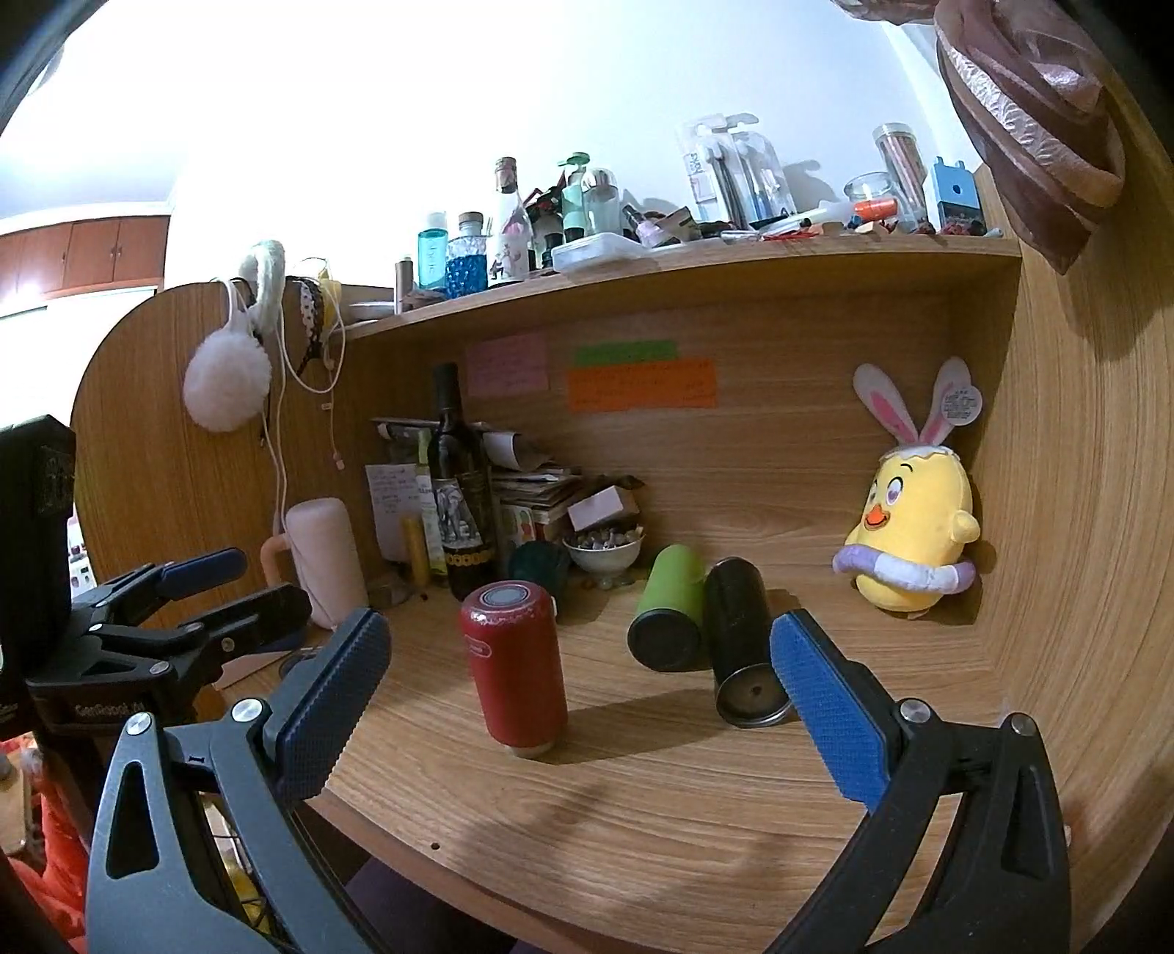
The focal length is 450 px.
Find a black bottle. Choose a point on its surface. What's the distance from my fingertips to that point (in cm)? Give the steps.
Where the fingertips would meet: at (582, 613), depth: about 12.9 cm
Black bottle: at (458, 465), depth: about 52.7 cm
Forward = object depth - fingertip depth = 52.7 - 12.9 = 39.8 cm
Right of the fingertips: about -14.4 cm
Down from the fingertips: about -6.3 cm
Distance = sqrt(forward^2 + right^2 + down^2) = sqrt(39.8^2 + (-14.4)^2 + (-6.3)^2) = 42.8 cm
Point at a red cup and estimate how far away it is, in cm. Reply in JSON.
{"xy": [507, 621], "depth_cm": 26.2}
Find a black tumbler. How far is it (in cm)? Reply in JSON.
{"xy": [752, 697], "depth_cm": 29.8}
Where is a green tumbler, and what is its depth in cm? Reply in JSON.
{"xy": [666, 641], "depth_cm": 37.9}
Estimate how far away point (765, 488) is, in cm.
56.2
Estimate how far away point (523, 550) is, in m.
0.541
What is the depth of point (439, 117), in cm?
63.3
